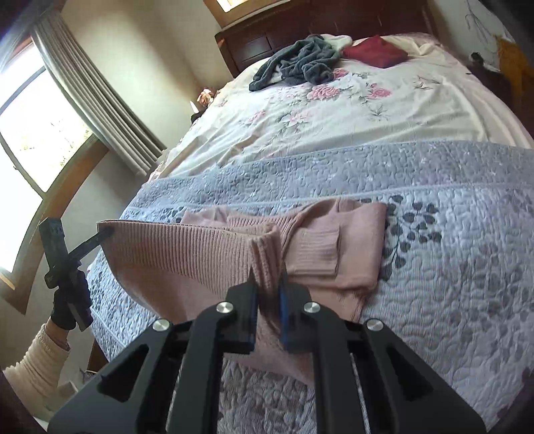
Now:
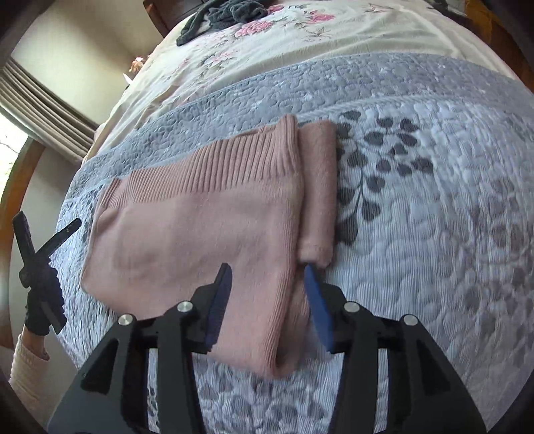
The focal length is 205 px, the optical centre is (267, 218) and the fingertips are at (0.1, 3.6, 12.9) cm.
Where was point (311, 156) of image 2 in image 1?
[370, 226]
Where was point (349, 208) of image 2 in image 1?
[388, 260]
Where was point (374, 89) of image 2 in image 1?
[414, 178]
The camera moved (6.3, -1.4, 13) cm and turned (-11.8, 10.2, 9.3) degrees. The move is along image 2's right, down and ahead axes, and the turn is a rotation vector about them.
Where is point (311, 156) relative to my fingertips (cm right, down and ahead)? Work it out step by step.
In image 1: (370, 226)
Lens distortion: too large to triangulate
Estimated depth ≈ 19.2 cm
Right of the camera ≈ 4.3 cm
Down from the camera ≈ -6.1 cm
Offset = (right, down, depth) - fingertips = (4.3, -6.1, 19.2) - (0.1, 3.6, 12.9) = (4.2, -9.7, 6.3) cm
Would closing now pinch that exact spot? no
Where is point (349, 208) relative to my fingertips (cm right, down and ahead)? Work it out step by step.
In image 1: (388, 260)
Lens distortion: too large to triangulate
Estimated depth ≈ 17.6 cm
Right of the camera ≈ 7.5 cm
Down from the camera ≈ -0.9 cm
Offset = (right, down, depth) - fingertips = (7.5, -0.9, 17.6) - (0.1, 3.6, 12.9) = (7.4, -4.5, 4.7) cm
Would closing now pinch that exact spot? no
